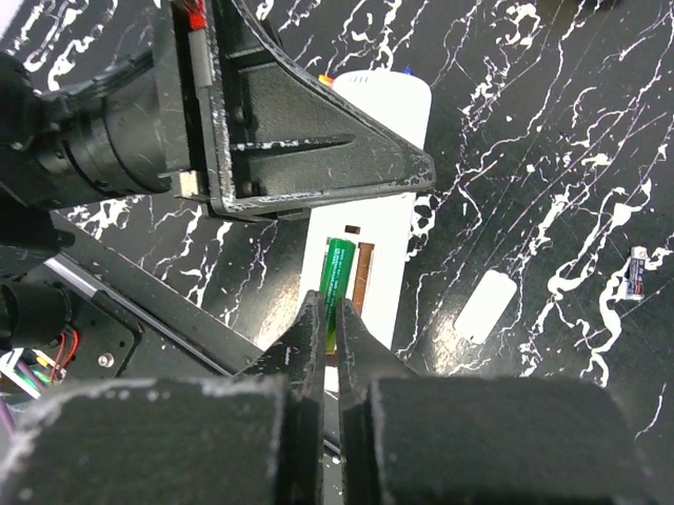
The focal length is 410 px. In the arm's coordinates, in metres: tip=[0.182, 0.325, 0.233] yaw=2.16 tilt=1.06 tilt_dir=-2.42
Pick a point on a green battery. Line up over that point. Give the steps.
Green battery: at (342, 249)
Spot straight below the gripper: (336, 310)
Offset right in the image ~ 0.004 m
Offset up in the image ~ 0.022 m
Image right, in the arm's axes = (cos(yaw), sin(yaw)) = (cos(2.16), sin(2.16)) = (-0.556, 0.831)
Image up, in the arm's axes = (-sin(yaw), cos(yaw)) = (-0.831, -0.556)
Move = offset right * image right + offset up * image up = 0.004 * (-0.556, 0.831) + 0.022 * (-0.831, -0.556) = (-0.021, -0.009) m
Goal = tip + move = (0.182, 0.325) + (-0.021, -0.009) = (0.161, 0.316) m
Distance to move = sqrt((-0.021)**2 + (-0.009)**2) = 0.023 m
Lined up before moving (within 0.02 m)? 0.023 >= 0.02, so no
